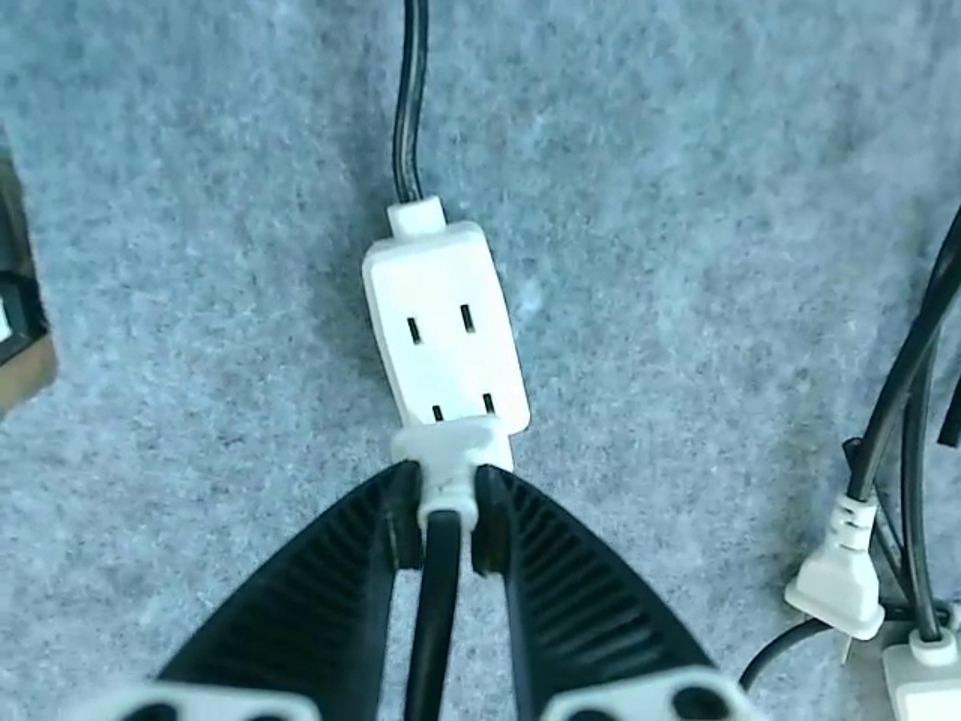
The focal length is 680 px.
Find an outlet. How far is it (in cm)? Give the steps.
Position in the image: (446, 340)
Edges: (375, 338), (507, 307)
Size in the image = √((507 - 375)² + (338 - 307)²) = 136 px
Physical size ≈ 3.0 cm
Distance = focal length · physical size / size in the image = 680 · 3.0 / 136 = 15.0 cm
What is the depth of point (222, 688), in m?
0.076
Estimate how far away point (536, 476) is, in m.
0.181
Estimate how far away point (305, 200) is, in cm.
15.4
